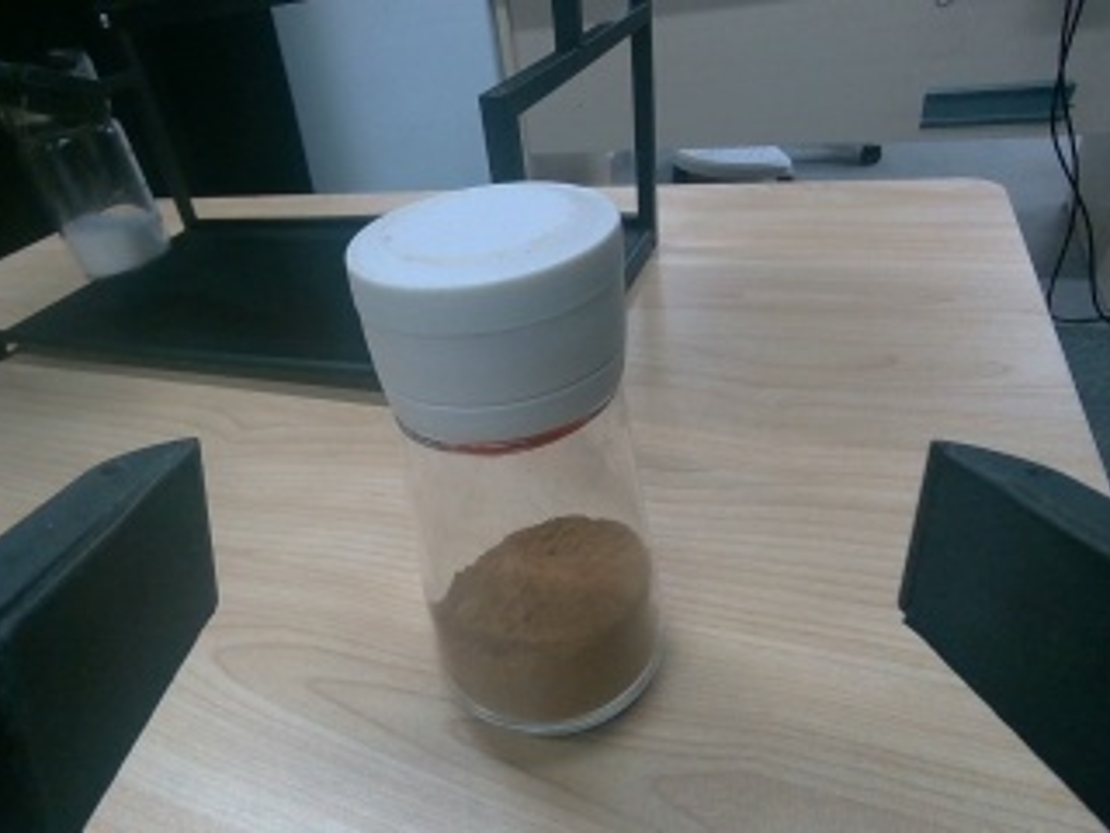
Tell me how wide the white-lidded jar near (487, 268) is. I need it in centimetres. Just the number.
5
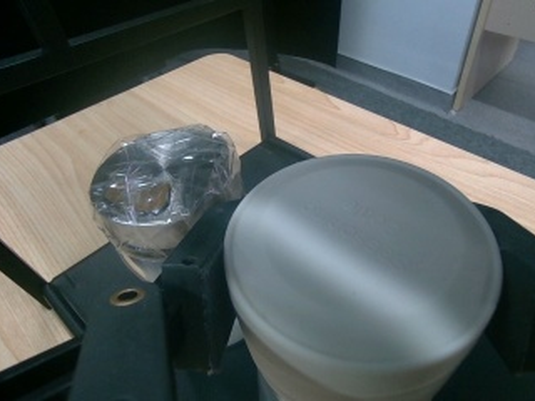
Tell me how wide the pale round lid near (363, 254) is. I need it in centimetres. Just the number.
6
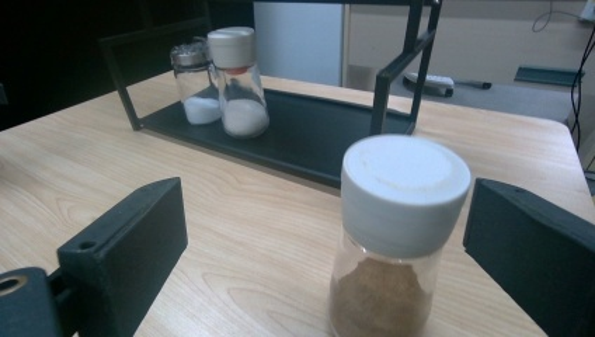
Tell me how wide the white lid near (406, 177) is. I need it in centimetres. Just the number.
5
